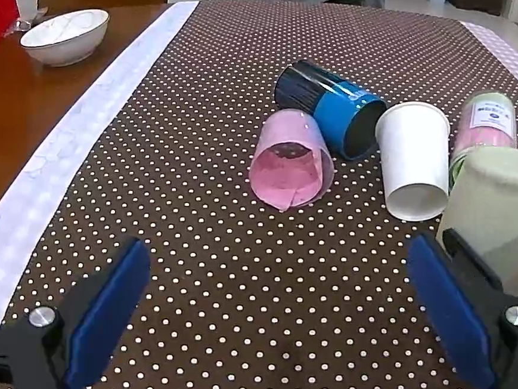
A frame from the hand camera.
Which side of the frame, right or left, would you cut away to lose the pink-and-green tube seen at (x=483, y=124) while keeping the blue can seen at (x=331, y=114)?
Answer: right
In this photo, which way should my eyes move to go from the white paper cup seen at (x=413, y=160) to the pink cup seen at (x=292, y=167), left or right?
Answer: left
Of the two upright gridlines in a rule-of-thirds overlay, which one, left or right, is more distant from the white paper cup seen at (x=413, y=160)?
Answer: left
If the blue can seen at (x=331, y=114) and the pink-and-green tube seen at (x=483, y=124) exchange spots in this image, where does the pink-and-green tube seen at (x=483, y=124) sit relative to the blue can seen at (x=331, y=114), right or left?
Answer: left
